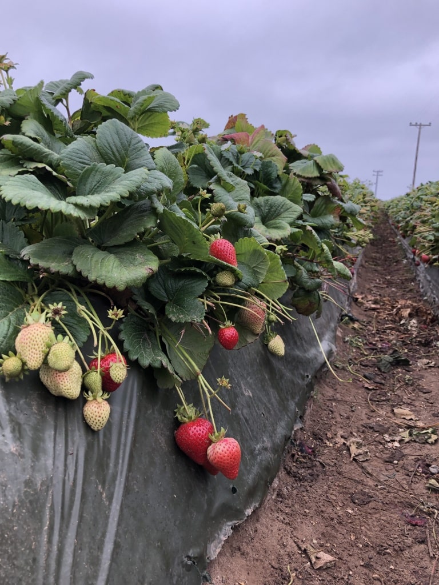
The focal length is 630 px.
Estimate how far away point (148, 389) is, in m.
0.503
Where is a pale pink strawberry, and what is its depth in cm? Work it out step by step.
Pixel: (63, 380)
Edges: (39, 374), (80, 385)
Size in pixels = √((80 - 39)² + (385 - 374)²) = 42 px
Real size ≈ 2.8 cm
Depth = focal length · real size / size in pixels = 630 · 2.8 / 42 = 42.0 cm
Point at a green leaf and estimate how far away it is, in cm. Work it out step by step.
Pixel: (116, 264)
Edges: (73, 262), (158, 266)
Size in pixels = √((158 - 73)² + (266 - 262)²) = 85 px
Real size ≈ 6.2 cm
Depth = focal length · real size / size in pixels = 630 · 6.2 / 85 = 46.0 cm
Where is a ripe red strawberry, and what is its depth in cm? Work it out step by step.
Pixel: (194, 436)
Edges: (183, 406), (212, 474)
Size in pixels = √((212 - 183)² + (474 - 406)²) = 74 px
Real size ≈ 5.9 cm
Depth = focal length · real size / size in pixels = 630 · 5.9 / 74 = 50.2 cm
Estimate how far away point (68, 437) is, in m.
0.425
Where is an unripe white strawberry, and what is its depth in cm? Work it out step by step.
Pixel: (34, 340)
Edges: (29, 369), (38, 312)
Size in pixels = √((38 - 29)² + (369 - 312)²) = 58 px
Real size ≈ 3.7 cm
Depth = focal length · real size / size in pixels = 630 · 3.7 / 58 = 40.2 cm
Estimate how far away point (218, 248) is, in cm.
52.8
